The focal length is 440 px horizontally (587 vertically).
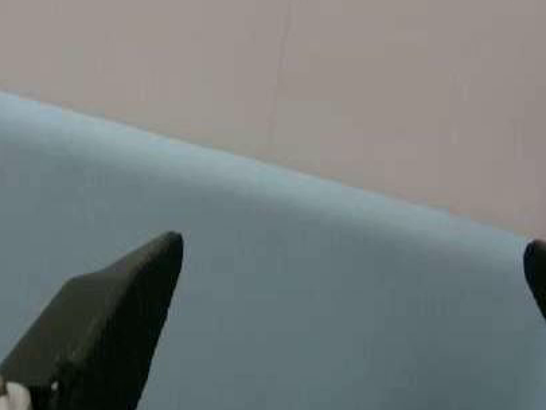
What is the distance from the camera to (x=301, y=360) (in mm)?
370

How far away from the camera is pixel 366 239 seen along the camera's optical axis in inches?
14.32

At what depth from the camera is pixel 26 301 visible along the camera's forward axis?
1.164 ft

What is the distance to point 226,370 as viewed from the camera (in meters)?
0.376

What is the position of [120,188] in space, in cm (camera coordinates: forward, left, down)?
(35.1, 11.6, -0.8)

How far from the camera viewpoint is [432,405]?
38.3 centimetres

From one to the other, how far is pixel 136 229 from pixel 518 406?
0.370 m

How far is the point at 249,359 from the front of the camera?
1.215ft

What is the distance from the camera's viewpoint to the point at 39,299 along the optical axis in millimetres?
354

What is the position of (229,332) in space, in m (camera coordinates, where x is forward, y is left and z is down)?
(0.367, 0.036, 0.081)

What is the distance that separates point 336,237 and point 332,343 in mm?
70

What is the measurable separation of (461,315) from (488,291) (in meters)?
0.030

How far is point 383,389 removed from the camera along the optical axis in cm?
37.8

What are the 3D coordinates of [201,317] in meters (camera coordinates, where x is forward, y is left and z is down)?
(0.366, 0.059, 0.071)

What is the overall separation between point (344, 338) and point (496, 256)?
0.149 m

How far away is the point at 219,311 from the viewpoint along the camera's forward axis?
36.4 centimetres

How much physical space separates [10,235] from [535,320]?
1.473 ft

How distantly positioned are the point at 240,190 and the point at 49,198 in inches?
5.61
